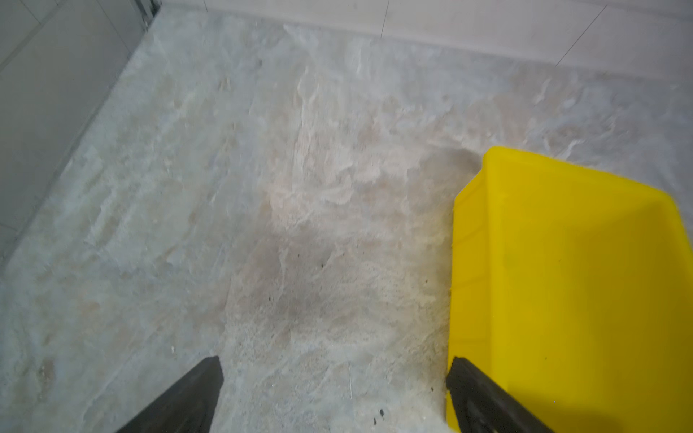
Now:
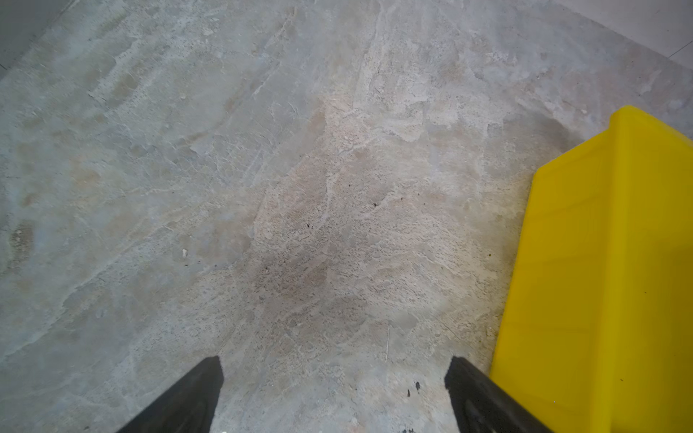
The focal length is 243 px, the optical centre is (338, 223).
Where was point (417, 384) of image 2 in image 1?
[381, 412]
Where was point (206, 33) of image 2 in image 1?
[167, 164]
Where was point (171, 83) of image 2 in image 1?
[145, 213]
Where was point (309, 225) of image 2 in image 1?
[270, 298]
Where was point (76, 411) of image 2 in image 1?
out of view
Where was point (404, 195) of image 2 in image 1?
[345, 250]
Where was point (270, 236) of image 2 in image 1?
[239, 316]
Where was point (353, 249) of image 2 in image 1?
[309, 308]
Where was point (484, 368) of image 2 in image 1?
[437, 382]
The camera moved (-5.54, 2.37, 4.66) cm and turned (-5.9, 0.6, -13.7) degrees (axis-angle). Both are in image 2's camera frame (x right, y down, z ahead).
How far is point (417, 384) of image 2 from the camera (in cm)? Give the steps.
Match in image 1: (381, 412)
Lens distortion: small, but non-square pixels can throw off triangulation
Depth by eye ≈ 17.1 cm
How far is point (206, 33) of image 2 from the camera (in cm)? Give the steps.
Match in image 1: (167, 164)
Lens distortion: small, but non-square pixels can throw off triangulation
Depth by eye ≈ 21.5 cm
